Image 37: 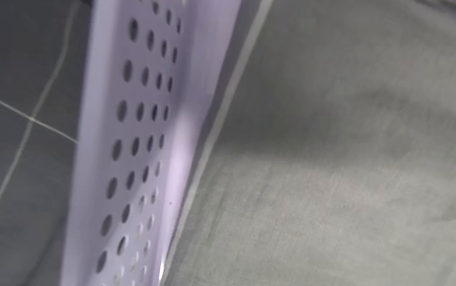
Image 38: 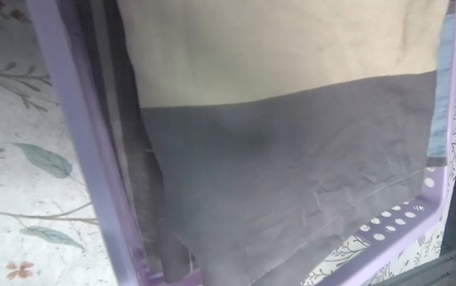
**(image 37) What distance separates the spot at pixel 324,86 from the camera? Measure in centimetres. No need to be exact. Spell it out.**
Fourteen centimetres.

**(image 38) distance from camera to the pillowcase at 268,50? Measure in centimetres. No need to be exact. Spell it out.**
Thirteen centimetres.

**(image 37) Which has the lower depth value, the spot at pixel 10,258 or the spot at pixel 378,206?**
The spot at pixel 378,206.

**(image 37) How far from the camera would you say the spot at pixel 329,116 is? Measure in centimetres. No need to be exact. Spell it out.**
Fourteen centimetres.

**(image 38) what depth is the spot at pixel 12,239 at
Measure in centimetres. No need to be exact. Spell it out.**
Eighteen centimetres.

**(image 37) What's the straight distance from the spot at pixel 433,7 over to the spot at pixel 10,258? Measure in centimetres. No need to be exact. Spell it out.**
Twenty-six centimetres.

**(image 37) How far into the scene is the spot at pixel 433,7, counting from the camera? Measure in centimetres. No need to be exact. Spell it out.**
Twelve centimetres.

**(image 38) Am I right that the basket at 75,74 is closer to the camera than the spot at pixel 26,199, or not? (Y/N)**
Y.

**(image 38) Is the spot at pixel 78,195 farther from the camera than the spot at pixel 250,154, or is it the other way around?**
The spot at pixel 78,195.

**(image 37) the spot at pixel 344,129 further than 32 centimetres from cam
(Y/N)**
N.

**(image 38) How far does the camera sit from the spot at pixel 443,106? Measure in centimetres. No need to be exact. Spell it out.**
Twenty centimetres.

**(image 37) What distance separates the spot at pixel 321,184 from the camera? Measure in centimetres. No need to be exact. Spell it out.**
Fifteen centimetres.

